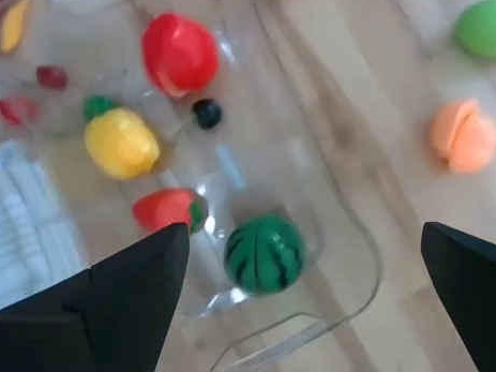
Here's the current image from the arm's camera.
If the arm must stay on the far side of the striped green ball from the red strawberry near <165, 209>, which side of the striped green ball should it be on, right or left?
right
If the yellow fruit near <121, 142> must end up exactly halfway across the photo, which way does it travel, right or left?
right
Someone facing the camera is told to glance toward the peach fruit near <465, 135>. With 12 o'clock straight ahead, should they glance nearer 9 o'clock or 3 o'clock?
9 o'clock
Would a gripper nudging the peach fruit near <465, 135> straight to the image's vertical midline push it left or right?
left
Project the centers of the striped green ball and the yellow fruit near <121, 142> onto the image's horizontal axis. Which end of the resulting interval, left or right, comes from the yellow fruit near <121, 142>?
left
